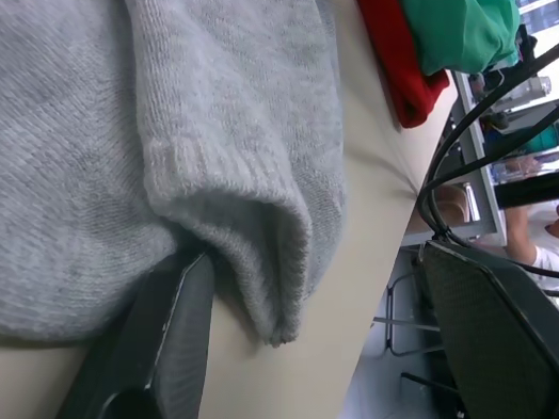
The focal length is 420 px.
- Give me the depth of the spot at column 194, row 297. Use millimetres.
= 81
- Give me the depth of the spot at column 214, row 117. Use millimetres.
= 86
- Give me the depth of the spot at column 49, row 138. Use millimetres.
= 68
- Give me the depth of the spot at column 36, row 358. Use millimetres.
= 69
- Give me the depth of the spot at column 110, row 110. Use millimetres.
= 78
